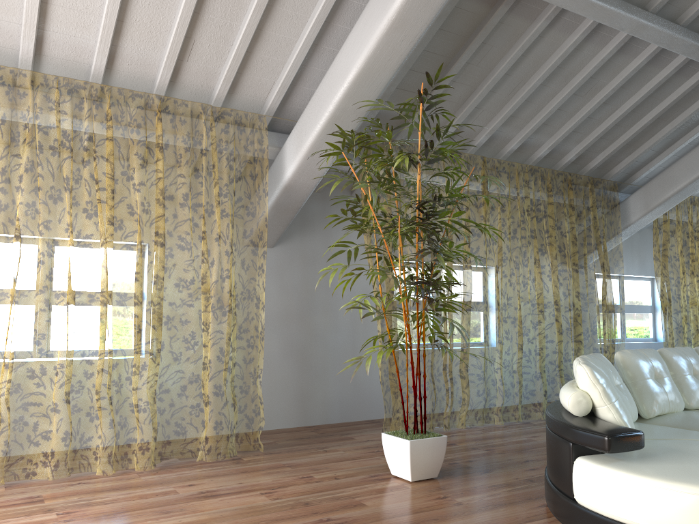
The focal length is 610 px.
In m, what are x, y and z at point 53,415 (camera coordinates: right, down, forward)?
(-4.82, 2.50, 9.87)

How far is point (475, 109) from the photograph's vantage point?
5.45 meters

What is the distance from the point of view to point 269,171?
5030mm

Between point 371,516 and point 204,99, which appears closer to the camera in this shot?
point 371,516

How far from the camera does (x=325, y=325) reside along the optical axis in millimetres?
5818

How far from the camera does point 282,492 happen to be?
3.47 meters

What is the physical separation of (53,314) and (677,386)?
992 cm

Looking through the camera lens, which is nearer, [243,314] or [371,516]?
[371,516]

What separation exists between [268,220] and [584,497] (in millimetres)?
3358

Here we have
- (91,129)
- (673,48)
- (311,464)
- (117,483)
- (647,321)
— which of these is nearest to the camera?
(117,483)

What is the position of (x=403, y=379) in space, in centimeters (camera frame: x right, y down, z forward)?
(86, 189, 977)

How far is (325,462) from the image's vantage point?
422 centimetres

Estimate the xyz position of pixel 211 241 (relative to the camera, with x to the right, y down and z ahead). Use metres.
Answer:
(-2.42, -0.36, 10.58)

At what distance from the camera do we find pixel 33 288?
10.7 metres

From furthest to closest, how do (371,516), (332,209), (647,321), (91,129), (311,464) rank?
(91,129) > (647,321) > (332,209) > (311,464) > (371,516)

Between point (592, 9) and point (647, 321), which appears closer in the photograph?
point (592, 9)

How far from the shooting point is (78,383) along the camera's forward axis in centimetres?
1036

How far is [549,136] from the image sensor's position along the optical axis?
20.0 feet

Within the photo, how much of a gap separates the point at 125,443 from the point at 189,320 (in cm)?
227

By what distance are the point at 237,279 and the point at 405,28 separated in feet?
22.6

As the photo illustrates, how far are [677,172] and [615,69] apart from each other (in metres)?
1.78

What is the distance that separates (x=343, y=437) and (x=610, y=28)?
403 cm

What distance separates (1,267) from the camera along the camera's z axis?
10.7 metres
